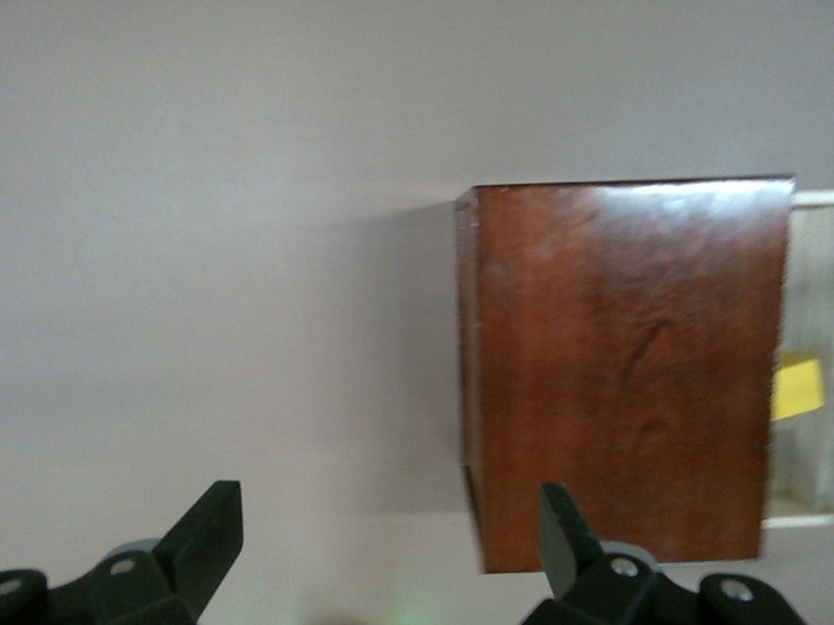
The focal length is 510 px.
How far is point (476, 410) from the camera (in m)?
0.461
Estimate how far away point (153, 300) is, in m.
0.628
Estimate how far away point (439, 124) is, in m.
0.594
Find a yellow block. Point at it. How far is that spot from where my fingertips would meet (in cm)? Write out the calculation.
Where the fingertips would meet: at (389, 508), depth ~ 16.4 cm
Yellow block: at (798, 383), depth ~ 47.5 cm
Ahead = object depth - fingertip depth = 47.5 - 16.4 = 31.1 cm
Right of the fingertips ~ 36.9 cm
Down from the fingertips ~ 0.0 cm
Total distance = sqrt(ahead**2 + right**2 + down**2) = sqrt(31.1**2 + 36.9**2 + 0.0**2) = 48.3 cm
